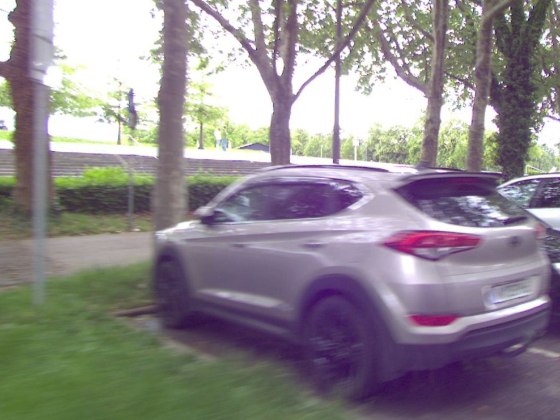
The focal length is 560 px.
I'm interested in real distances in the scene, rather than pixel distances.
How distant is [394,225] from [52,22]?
4422 millimetres

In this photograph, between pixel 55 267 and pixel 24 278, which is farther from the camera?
pixel 55 267

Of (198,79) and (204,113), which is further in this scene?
(204,113)

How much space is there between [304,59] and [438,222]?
22.6 meters

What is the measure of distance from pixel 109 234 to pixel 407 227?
10.0 m

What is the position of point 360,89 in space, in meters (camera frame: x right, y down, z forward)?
(4.75, -6.82, 32.48)

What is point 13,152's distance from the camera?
43.4 ft

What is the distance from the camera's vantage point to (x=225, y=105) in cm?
4680

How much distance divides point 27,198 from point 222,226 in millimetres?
9333

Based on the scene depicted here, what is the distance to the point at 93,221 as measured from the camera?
44.0 ft

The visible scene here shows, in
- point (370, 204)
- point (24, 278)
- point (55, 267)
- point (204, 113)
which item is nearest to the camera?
point (370, 204)

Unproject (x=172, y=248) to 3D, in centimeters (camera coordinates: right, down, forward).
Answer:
(-112, 38, 604)

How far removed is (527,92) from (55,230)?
21.3m

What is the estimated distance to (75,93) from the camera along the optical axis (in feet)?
119

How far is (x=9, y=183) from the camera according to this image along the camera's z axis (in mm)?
14116

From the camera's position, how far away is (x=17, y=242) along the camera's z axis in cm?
1126

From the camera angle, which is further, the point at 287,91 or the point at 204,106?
the point at 204,106

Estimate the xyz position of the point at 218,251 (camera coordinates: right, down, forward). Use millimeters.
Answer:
(-564, 374, 5346)

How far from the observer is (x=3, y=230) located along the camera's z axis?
12256mm

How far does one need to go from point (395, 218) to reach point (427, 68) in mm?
21699

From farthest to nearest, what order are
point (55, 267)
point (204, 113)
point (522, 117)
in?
point (204, 113), point (522, 117), point (55, 267)

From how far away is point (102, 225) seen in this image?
43.7ft

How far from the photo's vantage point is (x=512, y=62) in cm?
2522
